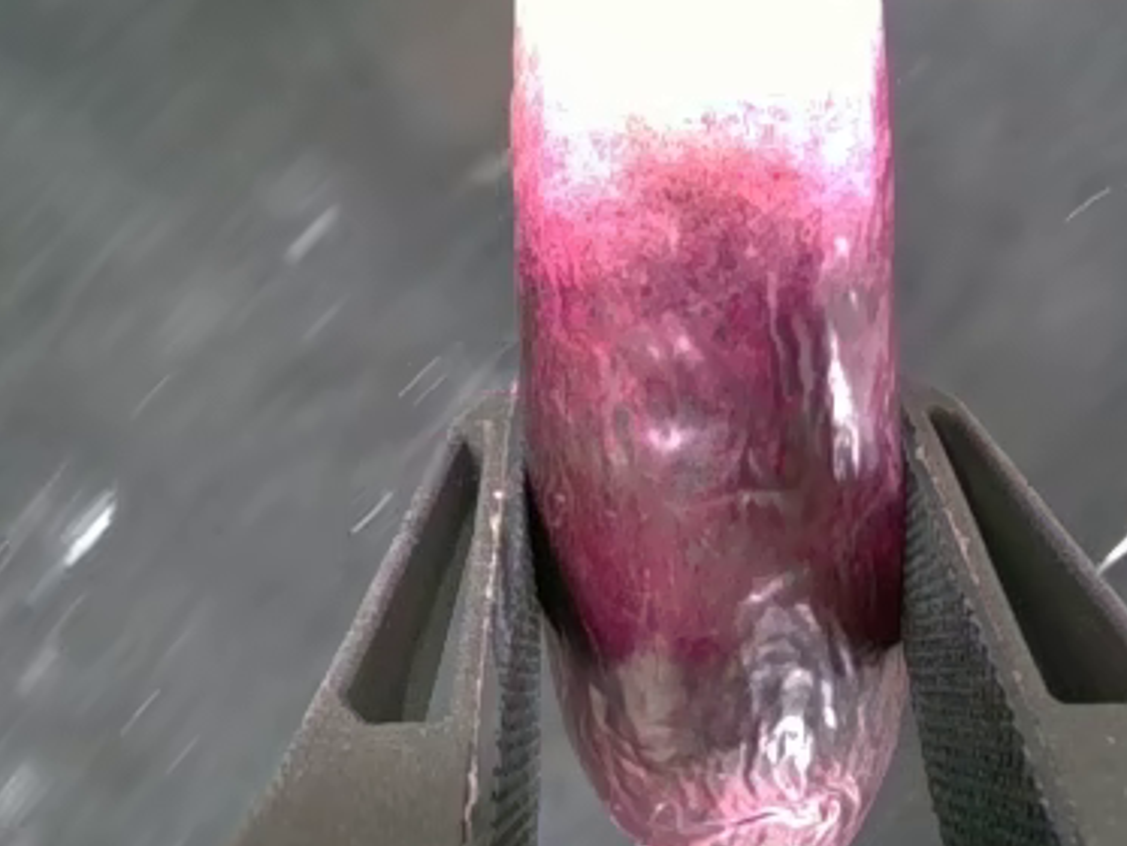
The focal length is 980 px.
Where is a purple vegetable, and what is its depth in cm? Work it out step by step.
Position in the image: (711, 512)
Edges: (528, 405), (899, 389)
Size in the image = √((899 − 528)² + (405 − 389)²) = 371 px
Real size ≈ 4.0 cm
Distance from the camera = focal length × real size ÷ size in the image = 980 × 4.0 ÷ 371 = 10.6 cm
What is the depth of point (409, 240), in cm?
17.5
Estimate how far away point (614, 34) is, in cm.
9.4
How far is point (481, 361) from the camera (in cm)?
18.3
